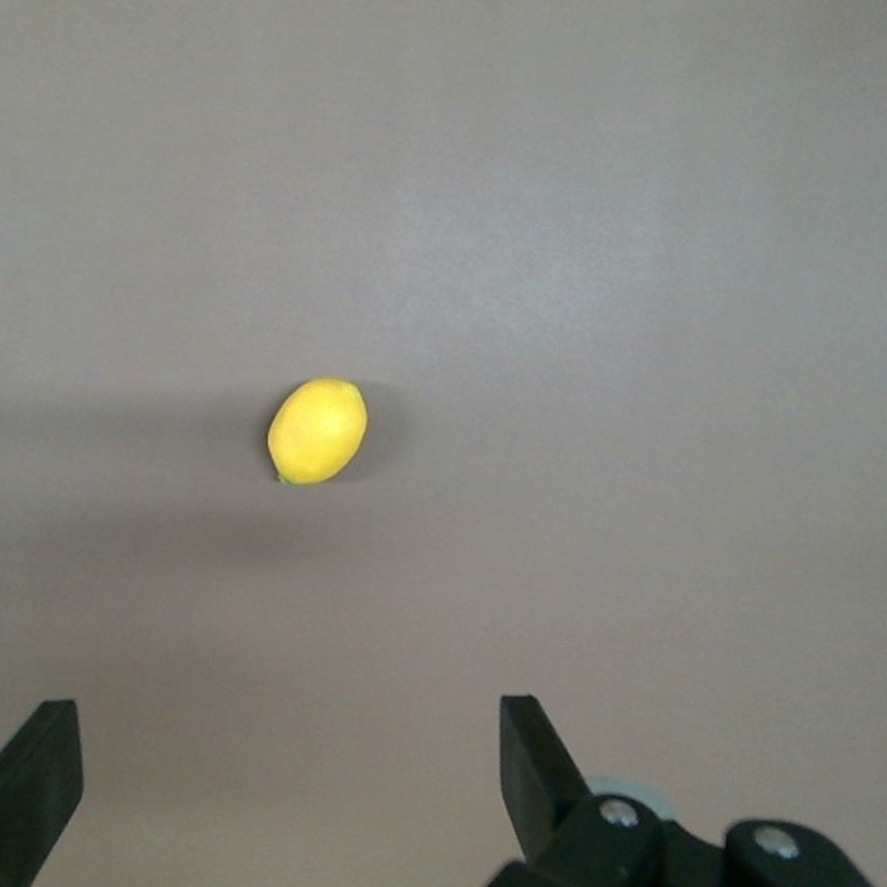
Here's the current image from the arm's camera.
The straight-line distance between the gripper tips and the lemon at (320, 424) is 34.1 cm.
